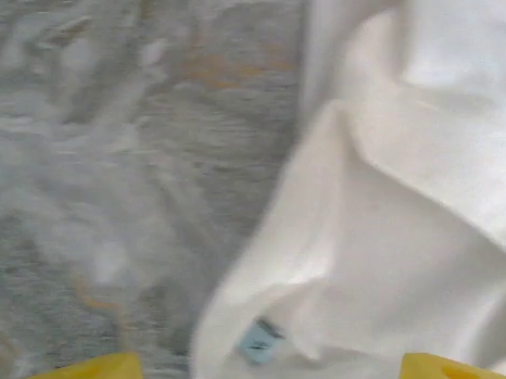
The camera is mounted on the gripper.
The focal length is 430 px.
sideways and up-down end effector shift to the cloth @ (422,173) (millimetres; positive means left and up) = (-51, 23)
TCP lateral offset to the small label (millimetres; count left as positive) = 3
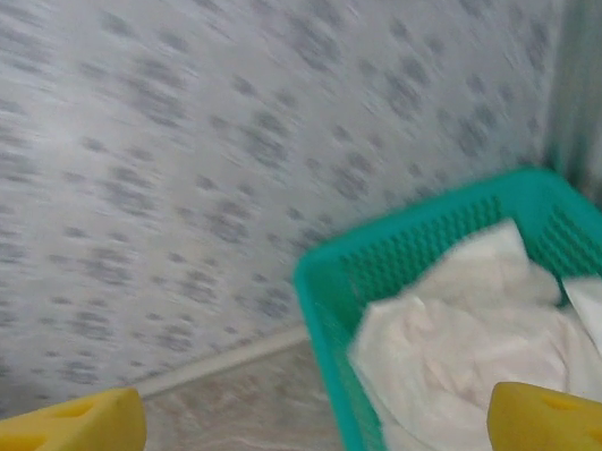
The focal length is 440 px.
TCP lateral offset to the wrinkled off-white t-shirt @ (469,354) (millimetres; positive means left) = -129
